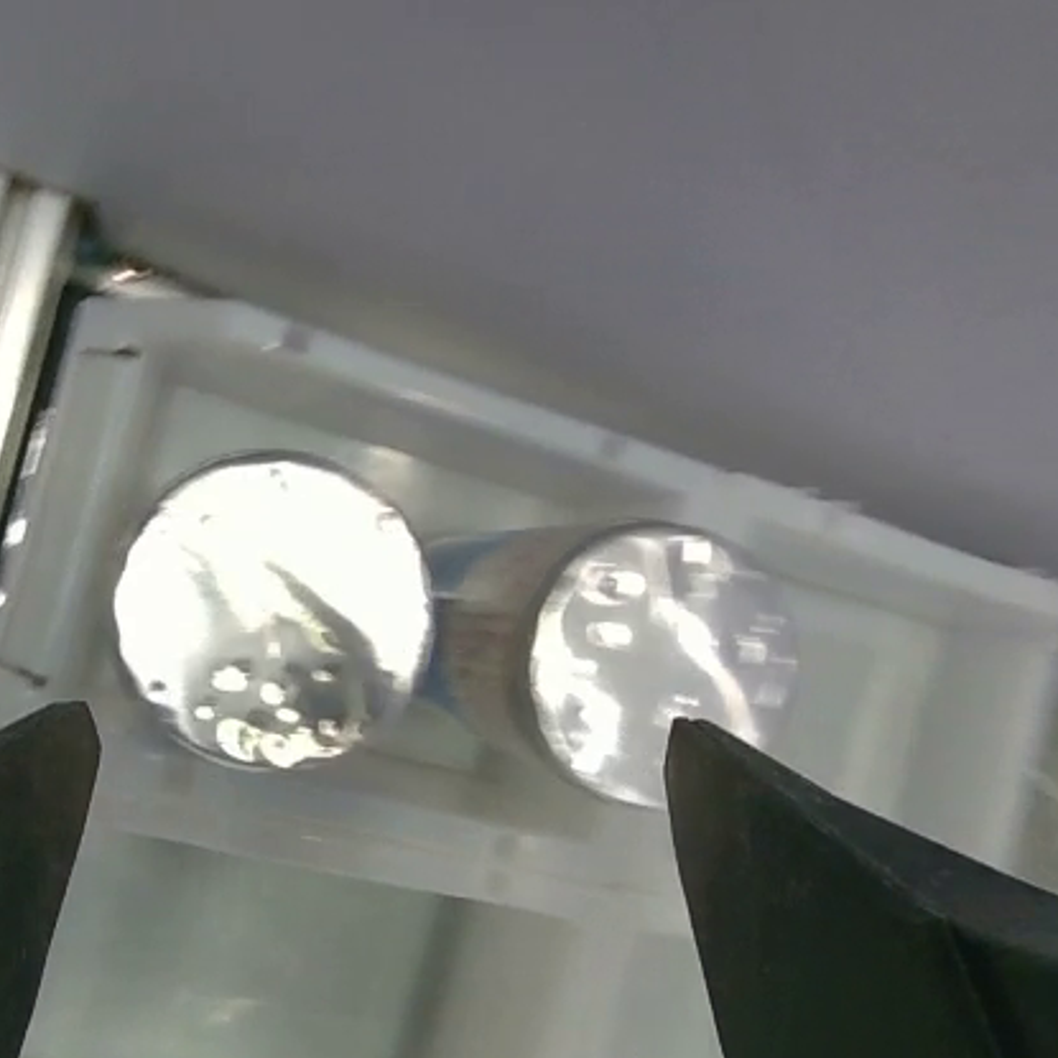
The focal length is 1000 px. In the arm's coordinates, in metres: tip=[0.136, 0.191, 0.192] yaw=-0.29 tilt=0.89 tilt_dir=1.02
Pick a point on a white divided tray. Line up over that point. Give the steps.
White divided tray: pixel (414, 944)
Spot straight below the gripper: (332, 709)
Error right in the picture ≈ 0.061 m
Error up in the picture ≈ -0.101 m
Picture right, in the arm's axes = (cos(yaw), sin(yaw)) = (cos(-0.29), sin(-0.29)) = (0.958, -0.286)
Picture up, in the arm's axes = (-sin(yaw), cos(yaw)) = (0.286, 0.958)
Move = error right * picture right + error up * picture up = 0.061 * (0.958, -0.286) + (-0.101) * (0.286, 0.958) = (0.030, -0.114) m
Target = tip + move = (0.136, 0.191) + (0.030, -0.114) = (0.166, 0.077) m
Length of the move = sqrt(0.030^2 + (-0.114)^2) = 0.118 m
Already lined up (within 0.02 m)? 0.118 >= 0.02, so no
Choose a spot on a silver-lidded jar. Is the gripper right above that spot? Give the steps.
Silver-lidded jar: pixel (274, 585)
Spot straight below the gripper: (332, 709)
Error right in the picture ≈ -0.011 m
Error up in the picture ≈ 0.023 m
Picture right, in the arm's axes = (cos(yaw), sin(yaw)) = (cos(-0.29), sin(-0.29)) = (0.958, -0.286)
Picture up, in the arm's axes = (-sin(yaw), cos(yaw)) = (0.286, 0.958)
Move = error right * picture right + error up * picture up = -0.011 * (0.958, -0.286) + 0.023 * (0.286, 0.958) = (-0.004, 0.025) m
Target = tip + move = (0.136, 0.191) + (-0.004, 0.025) = (0.132, 0.216) m
Length of the move = sqrt((-0.004)^2 + 0.025^2) = 0.025 m
Lined up (within 0.02 m)? 0.025 >= 0.02, so no
